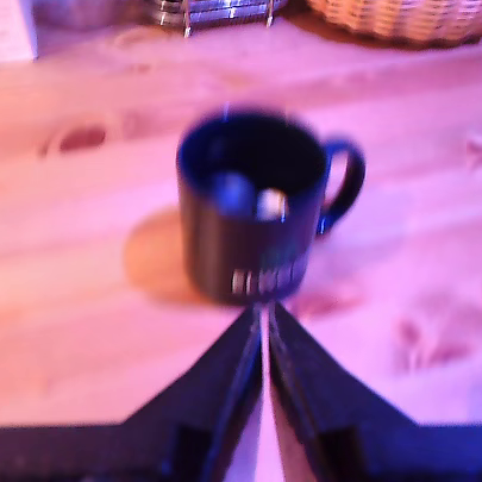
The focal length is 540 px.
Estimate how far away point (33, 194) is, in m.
0.383
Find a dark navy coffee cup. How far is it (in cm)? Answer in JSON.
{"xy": [244, 258], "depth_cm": 28.5}
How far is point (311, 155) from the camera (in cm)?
30.1
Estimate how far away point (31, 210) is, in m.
0.374
